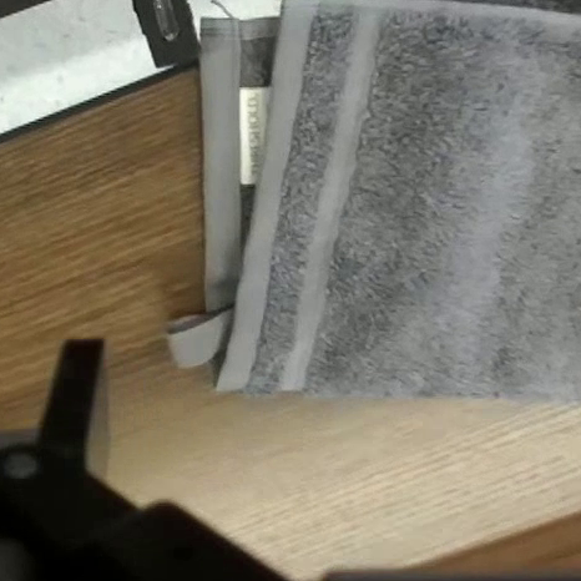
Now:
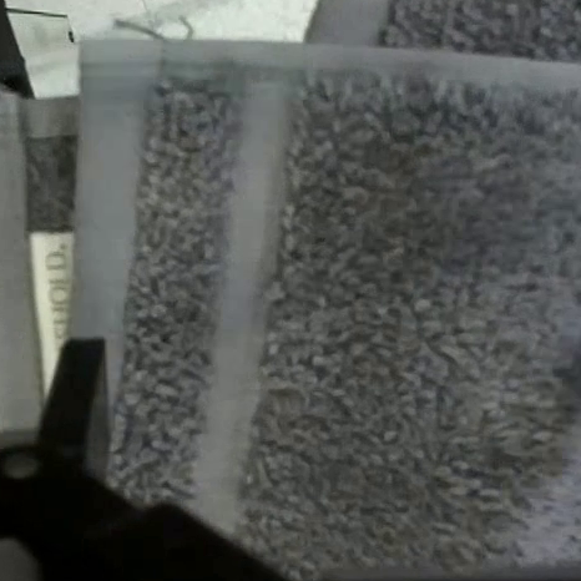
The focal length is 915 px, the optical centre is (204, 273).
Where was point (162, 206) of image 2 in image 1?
[316, 74]
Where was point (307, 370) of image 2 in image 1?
[383, 149]
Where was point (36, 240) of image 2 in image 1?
[243, 91]
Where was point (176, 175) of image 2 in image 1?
[323, 59]
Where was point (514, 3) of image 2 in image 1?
out of view
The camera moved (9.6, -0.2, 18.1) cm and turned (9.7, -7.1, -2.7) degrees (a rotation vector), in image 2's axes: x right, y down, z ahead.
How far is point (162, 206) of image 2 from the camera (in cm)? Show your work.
In image 1: (316, 74)
Lens distortion: small
With the camera's turn undone = (316, 74) rotated by (-9.7, 7.1, 2.7) degrees = (436, 237)
Shift in x = 436 - 162 = 274 px
Pixels from centre = 436 - 204 = 232 px
Depth = (focal length * move right - pixels from centre * move ahead) / shift = (915 * 9.6 - 232 * 18.1) / 274 = (8784 - 4199.2) / 274 = 4584.8 / 274 = 16.7 cm
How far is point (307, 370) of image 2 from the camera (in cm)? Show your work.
In image 1: (383, 149)
Lens distortion: small
With the camera's turn undone = (383, 149) rotated by (-9.7, 7.1, 2.7) degrees = (505, 315)
Shift in x = 505 - 307 = 198 px
Pixels from centre = 505 - 204 = 301 px
Depth = (focal length * move right - pixels from centre * move ahead) / shift = (915 * 9.6 - 301 * 18.1) / 198 = (8784 - 5448.1) / 198 = 3335.9 / 198 = 16.8 cm
